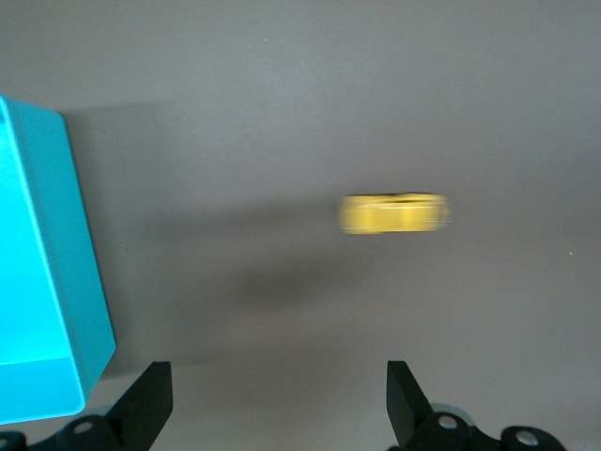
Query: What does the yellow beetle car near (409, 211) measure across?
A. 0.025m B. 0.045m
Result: B
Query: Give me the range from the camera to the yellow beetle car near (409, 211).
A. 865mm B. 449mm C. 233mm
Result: B
